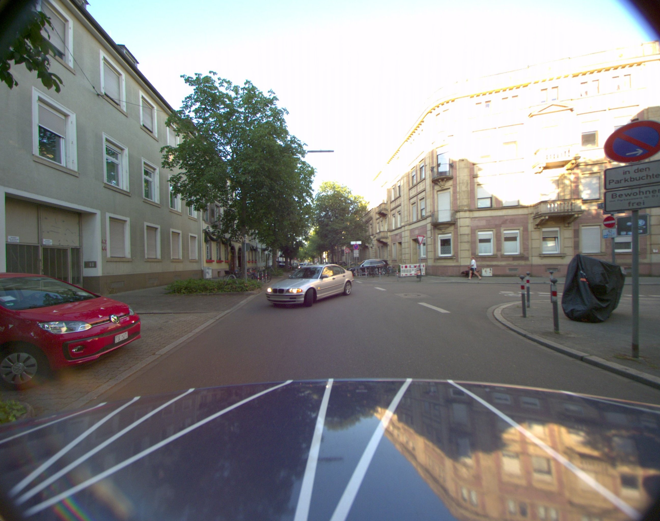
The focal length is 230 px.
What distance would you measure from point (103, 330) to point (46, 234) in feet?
30.4

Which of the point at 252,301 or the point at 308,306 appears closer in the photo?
the point at 308,306

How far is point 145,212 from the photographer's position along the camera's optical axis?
43.9 ft

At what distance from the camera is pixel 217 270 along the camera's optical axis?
77.9 feet

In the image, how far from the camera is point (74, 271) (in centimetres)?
987

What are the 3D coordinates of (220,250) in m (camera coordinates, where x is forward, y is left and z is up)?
(24.81, 11.90, 1.34)

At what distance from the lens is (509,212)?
670 inches

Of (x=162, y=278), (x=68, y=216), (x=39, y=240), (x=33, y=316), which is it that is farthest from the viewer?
(x=162, y=278)

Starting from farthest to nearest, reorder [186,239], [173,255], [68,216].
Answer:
1. [186,239]
2. [173,255]
3. [68,216]

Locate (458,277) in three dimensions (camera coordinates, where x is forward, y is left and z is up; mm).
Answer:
(17867, -9821, -1080)

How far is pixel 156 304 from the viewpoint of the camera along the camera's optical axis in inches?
368

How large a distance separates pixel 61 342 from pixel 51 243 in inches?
372

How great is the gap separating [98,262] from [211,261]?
1154 cm

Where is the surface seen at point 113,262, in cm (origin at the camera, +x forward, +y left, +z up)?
(1106, 1039, 5)

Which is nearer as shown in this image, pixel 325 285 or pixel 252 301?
pixel 325 285

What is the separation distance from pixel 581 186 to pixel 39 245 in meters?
29.1

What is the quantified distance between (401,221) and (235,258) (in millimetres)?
21335

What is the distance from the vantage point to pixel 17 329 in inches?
116

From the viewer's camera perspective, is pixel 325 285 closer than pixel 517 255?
Yes

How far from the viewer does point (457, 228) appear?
17.9 m

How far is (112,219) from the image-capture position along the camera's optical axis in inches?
437

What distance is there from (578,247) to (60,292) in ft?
81.2

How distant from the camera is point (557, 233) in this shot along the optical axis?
1616 cm
